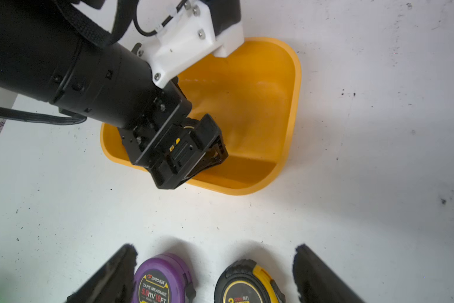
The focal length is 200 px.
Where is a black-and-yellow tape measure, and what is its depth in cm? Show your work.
Pixel: (248, 296)
Endpoints: (215, 290), (279, 290)
Span in the image = 279 - 215 = 64 px
Real span ≈ 6.0 cm
Distance = focal length · real span / span in the image = 200 · 6.0 / 64 = 18.8 cm
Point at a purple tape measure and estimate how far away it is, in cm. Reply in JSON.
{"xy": [164, 291], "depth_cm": 21.0}
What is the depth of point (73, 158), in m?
0.373
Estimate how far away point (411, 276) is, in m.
0.171
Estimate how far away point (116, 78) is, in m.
0.137
